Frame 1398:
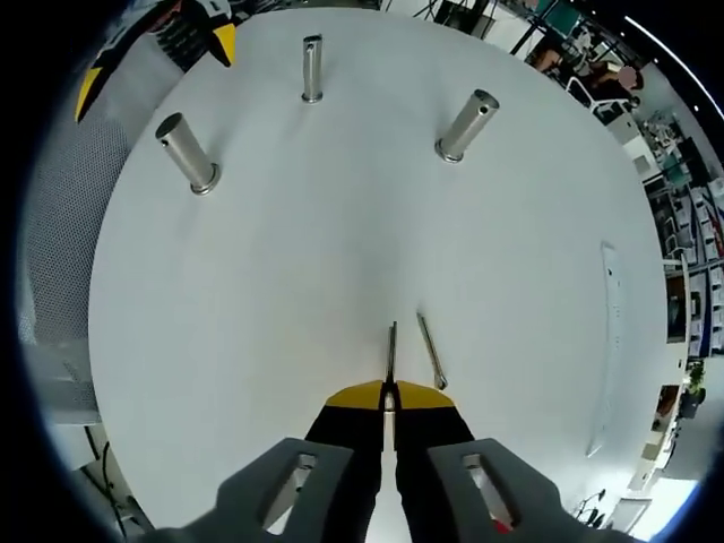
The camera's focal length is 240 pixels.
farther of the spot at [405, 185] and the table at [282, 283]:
The spot at [405, 185].
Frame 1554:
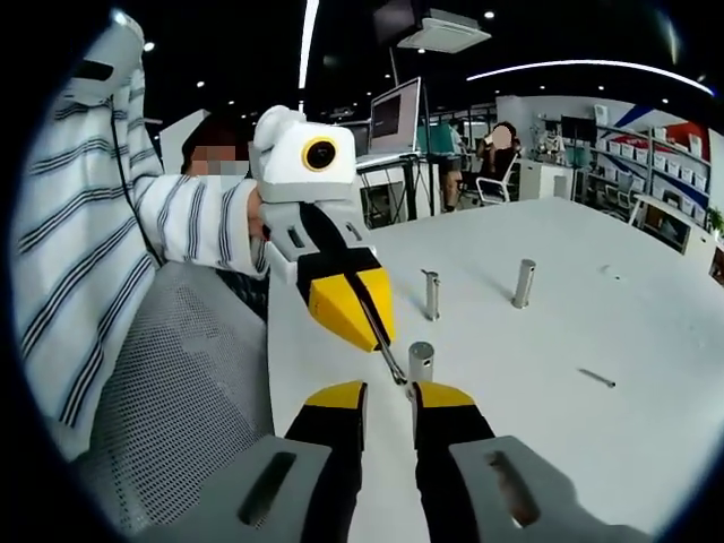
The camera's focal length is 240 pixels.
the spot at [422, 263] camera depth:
42 cm.
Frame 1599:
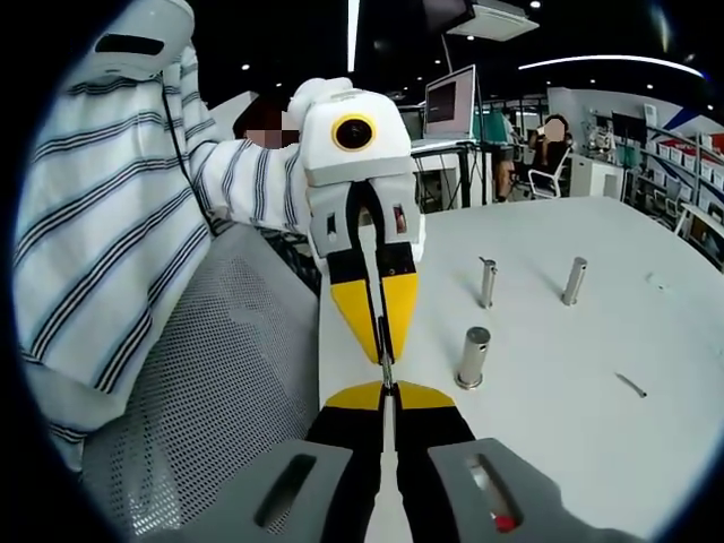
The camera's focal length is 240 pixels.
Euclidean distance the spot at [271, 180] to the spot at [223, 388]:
21 cm.
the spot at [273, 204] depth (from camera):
24 cm.
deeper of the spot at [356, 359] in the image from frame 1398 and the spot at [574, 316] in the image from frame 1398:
The spot at [574, 316] in the image from frame 1398.
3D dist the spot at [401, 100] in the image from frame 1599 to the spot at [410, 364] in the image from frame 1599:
559 cm.
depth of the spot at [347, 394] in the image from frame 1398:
9 cm.
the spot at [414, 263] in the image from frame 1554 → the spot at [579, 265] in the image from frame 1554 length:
34 cm.
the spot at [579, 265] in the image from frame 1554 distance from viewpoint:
34 cm.
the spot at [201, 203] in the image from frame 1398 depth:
13 cm.
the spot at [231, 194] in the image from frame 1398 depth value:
14 cm.
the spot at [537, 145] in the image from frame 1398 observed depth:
21 cm.
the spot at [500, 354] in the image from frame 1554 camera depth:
22 cm.
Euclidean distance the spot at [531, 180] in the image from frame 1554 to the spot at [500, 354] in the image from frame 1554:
336 cm.
